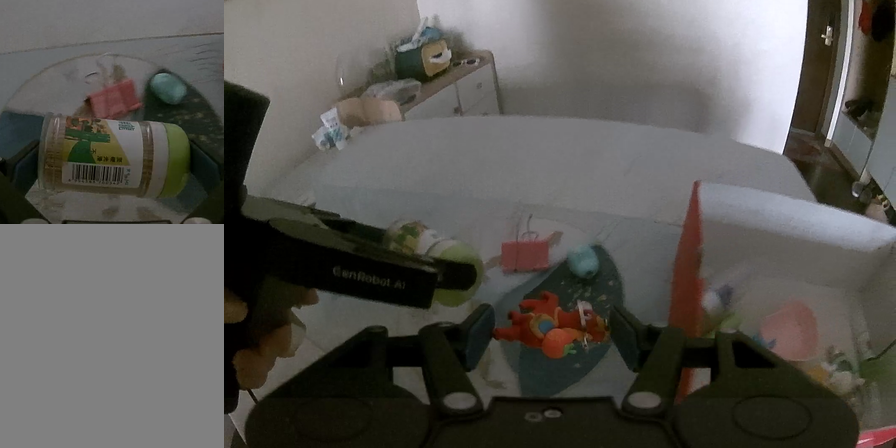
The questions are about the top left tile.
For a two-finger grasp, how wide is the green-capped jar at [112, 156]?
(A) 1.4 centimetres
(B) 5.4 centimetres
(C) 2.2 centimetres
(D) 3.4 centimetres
(D) 3.4 centimetres
